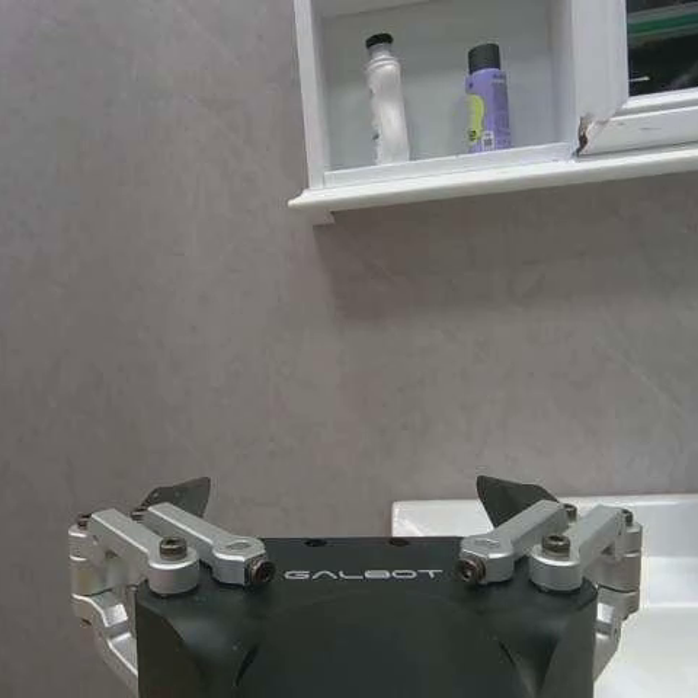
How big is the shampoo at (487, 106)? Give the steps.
Actual size ≈ 11.6 cm
Edges: (483, 44), (490, 150)
Apparent size = √((490 − 483)² + (150 − 44)²) = 106 px
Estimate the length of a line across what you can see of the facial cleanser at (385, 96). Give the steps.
Actual size ≈ 14.7 cm
Edges: (378, 34), (394, 162)
Apparent size = √((394 − 378)² + (162 − 34)²) = 129 px
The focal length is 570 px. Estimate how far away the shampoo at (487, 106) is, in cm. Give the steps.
Distance from the camera = focal length × actual size ÷ apparent size = 570 × 11.6 ÷ 106 = 62.4 cm
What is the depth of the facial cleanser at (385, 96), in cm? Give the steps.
Distance from the camera = focal length × actual size ÷ apparent size = 570 × 14.7 ÷ 129 = 65.0 cm
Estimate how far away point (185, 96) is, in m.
0.746
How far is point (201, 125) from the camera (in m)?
0.746
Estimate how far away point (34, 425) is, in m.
0.838
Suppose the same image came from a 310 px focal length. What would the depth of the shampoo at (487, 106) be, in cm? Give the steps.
Distance from the camera = focal length × actual size ÷ apparent size = 310 × 11.6 ÷ 106 = 33.9 cm
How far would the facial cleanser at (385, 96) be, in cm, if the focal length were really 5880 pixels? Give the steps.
Distance from the camera = focal length × actual size ÷ apparent size = 5880 × 14.7 ÷ 129 = 670.0 cm
